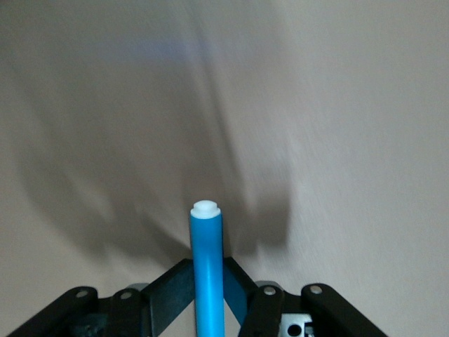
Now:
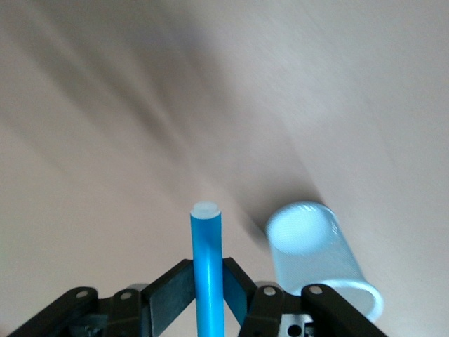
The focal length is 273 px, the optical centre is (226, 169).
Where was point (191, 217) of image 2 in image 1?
moved
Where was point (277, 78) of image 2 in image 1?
out of view
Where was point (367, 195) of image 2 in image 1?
out of view
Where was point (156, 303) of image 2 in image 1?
on the gripper
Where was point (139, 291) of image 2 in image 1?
on the gripper
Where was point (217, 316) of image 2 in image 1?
moved
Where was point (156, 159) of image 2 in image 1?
out of view
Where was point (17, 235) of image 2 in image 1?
out of view
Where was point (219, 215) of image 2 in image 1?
moved
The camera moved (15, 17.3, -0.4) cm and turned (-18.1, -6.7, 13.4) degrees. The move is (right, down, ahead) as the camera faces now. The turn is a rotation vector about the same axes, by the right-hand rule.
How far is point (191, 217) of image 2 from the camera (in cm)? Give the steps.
Match in image 1: it moved, so can't triangulate
Depth ≈ 13.2 cm
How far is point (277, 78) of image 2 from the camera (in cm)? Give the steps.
Match in image 1: out of view, so can't triangulate
Depth ≈ 22.0 cm
